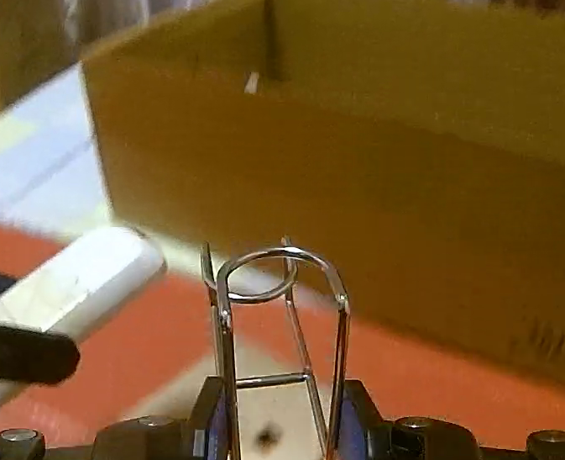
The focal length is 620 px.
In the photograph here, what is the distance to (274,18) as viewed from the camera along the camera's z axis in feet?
1.71

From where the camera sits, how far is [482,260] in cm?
28.5

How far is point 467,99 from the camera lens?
46.4cm

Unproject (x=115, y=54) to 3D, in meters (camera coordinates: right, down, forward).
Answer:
(-0.108, -0.114, 0.386)

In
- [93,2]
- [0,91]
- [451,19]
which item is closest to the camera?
[451,19]

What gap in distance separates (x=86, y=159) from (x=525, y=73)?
361mm

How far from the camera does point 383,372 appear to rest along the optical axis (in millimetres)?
319

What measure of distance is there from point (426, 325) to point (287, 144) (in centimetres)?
12.1

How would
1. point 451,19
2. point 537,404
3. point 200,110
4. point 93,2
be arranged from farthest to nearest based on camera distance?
1. point 93,2
2. point 451,19
3. point 200,110
4. point 537,404

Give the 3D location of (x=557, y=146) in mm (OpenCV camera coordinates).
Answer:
(207, -63, 440)

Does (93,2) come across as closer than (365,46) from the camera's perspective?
No

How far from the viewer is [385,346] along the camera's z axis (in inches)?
13.16

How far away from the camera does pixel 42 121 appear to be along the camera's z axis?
58.9cm

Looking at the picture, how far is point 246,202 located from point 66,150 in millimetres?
257

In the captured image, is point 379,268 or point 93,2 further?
point 93,2

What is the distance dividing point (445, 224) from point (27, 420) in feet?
0.76

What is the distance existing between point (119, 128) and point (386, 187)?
0.585ft

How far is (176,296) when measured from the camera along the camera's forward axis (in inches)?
14.77

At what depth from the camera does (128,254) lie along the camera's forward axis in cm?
22.4

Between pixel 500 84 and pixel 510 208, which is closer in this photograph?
pixel 510 208

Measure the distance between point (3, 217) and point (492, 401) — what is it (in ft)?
1.21

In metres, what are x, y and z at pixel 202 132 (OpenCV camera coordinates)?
(-0.044, -0.053, 0.341)

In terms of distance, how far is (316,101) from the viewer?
0.29m
